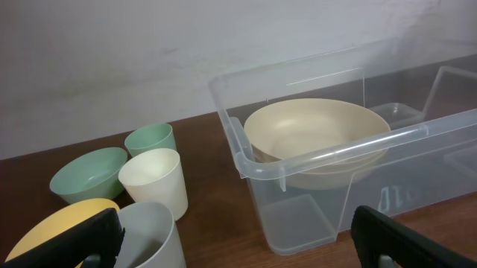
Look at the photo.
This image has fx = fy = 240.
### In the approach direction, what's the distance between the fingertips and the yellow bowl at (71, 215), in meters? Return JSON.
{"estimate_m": 0.164}

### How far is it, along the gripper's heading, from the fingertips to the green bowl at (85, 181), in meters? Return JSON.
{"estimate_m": 0.280}

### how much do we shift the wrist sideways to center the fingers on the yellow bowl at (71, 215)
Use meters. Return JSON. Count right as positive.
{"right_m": -0.219}

